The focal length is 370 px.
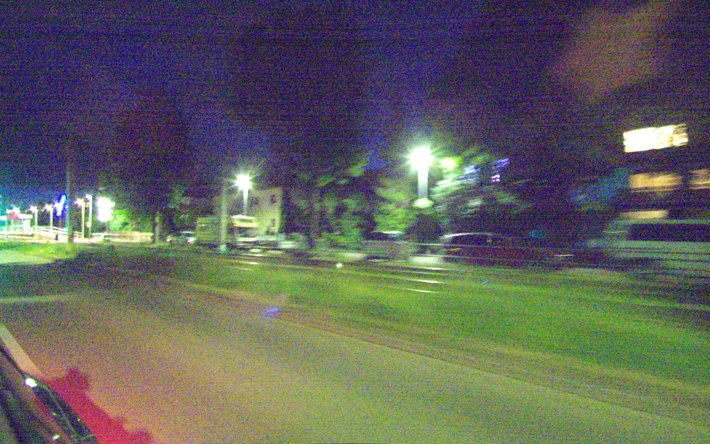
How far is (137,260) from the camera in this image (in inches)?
476

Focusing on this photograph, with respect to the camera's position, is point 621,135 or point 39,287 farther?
point 621,135

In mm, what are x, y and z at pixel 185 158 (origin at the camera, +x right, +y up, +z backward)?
(-16071, 5938, -36055)

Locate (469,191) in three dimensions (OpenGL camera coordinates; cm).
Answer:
(688, 162, -2127)

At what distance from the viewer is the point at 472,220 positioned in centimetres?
2002

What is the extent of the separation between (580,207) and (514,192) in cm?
310

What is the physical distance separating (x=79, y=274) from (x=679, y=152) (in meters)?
24.7

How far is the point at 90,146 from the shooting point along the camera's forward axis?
19911 millimetres

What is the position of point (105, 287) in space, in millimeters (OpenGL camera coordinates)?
(-5922, -1576, -8963)

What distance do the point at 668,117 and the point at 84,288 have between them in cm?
2902

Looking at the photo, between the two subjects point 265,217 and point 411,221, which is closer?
point 411,221

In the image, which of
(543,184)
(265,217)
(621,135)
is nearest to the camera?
(543,184)

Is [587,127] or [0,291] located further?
[587,127]

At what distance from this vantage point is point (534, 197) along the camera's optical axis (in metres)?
19.3

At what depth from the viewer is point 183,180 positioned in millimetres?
35375

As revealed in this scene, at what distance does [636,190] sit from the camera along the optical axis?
921 inches

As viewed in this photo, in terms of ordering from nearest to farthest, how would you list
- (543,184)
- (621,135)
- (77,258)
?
(77,258) → (543,184) → (621,135)

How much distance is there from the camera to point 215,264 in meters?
9.89

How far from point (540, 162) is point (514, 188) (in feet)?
6.00

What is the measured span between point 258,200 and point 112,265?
35.1 meters

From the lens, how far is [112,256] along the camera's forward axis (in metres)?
13.7

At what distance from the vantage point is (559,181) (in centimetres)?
1830

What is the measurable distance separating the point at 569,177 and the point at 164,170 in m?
31.6
